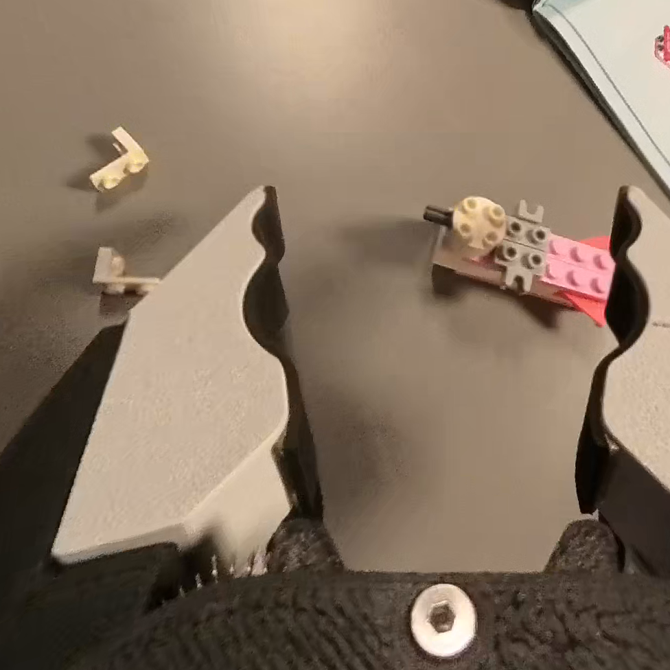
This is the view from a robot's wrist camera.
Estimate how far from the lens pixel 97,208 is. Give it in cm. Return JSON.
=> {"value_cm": 17}
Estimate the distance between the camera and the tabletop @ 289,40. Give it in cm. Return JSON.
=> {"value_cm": 19}
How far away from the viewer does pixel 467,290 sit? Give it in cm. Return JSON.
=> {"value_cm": 17}
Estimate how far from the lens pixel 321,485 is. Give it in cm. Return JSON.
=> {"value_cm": 16}
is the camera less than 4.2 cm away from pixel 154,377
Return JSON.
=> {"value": false}
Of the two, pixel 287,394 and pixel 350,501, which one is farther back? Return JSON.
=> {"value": "pixel 350,501"}
